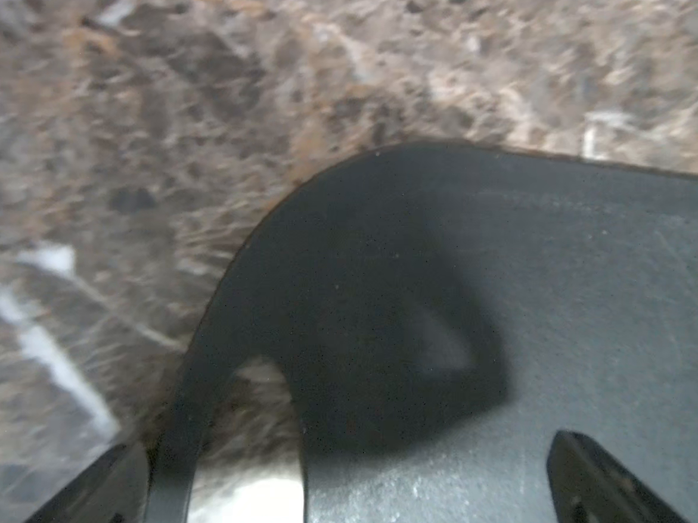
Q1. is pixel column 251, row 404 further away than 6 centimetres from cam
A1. yes

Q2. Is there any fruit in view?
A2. No, there is no fruit in view.

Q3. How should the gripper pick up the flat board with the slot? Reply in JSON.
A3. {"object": "dark flat board", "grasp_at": "strip between the slot and the outer edge", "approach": "one finger in the slot, one outside the edge", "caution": "avoid scraping the stone-patterned surface"}

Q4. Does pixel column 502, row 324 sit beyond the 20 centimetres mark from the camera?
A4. no

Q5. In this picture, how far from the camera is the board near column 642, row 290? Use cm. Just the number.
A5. 11.7

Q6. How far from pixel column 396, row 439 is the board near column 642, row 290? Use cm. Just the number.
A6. 8.1

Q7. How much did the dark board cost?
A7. Can't tell from the photo.

